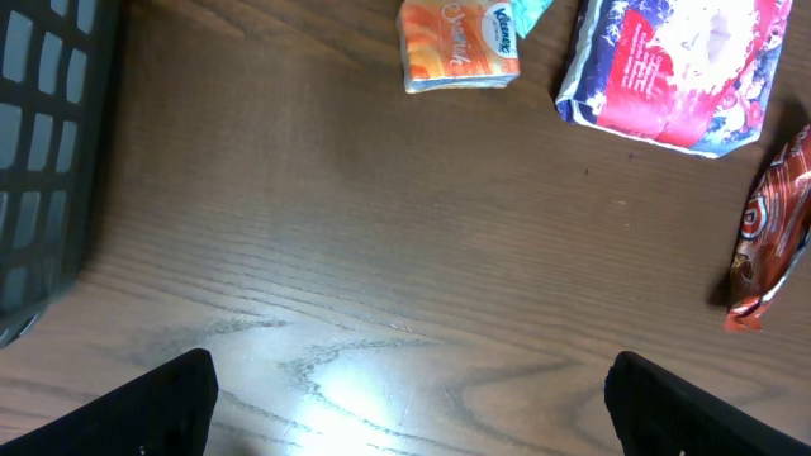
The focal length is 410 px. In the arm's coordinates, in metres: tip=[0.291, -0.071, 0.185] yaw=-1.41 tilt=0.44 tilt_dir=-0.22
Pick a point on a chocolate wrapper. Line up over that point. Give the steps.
Chocolate wrapper: pixel (776, 223)
Spot straight below the gripper: (358, 262)
Offset right in the picture ≈ 0.327 m
Offset up in the picture ≈ 0.029 m
Picture right, in the arm's axes = (cos(yaw), sin(yaw)) = (cos(-1.41), sin(-1.41)) = (0.160, -0.987)
Picture up, in the arm's axes = (-sin(yaw), cos(yaw)) = (0.987, 0.160)
Move = offset right * picture right + offset up * picture up = 0.327 * (0.160, -0.987) + 0.029 * (0.987, 0.160) = (0.081, -0.318) m
New position = tip + move = (0.291, -0.071) + (0.081, -0.318) = (0.372, -0.389) m
Distance to move = sqrt(0.081^2 + (-0.318)^2) = 0.328 m
Lined up already (within 0.02 m)? 0.328 >= 0.02, so no
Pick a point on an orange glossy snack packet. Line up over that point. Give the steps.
Orange glossy snack packet: pixel (458, 33)
Spot straight below the gripper: (358, 262)
Offset right in the picture ≈ 0.058 m
Offset up in the picture ≈ 0.148 m
Picture right, in the arm's axes = (cos(yaw), sin(yaw)) = (cos(-1.41), sin(-1.41)) = (0.160, -0.987)
Picture up, in the arm's axes = (-sin(yaw), cos(yaw)) = (0.987, 0.160)
Move = offset right * picture right + offset up * picture up = 0.058 * (0.160, -0.987) + 0.148 * (0.987, 0.160) = (0.155, -0.034) m
New position = tip + move = (0.291, -0.071) + (0.155, -0.034) = (0.446, -0.105) m
Distance to move = sqrt(0.155^2 + (-0.034)^2) = 0.159 m
Lined up already (within 0.02 m)? 0.159 >= 0.02, so no
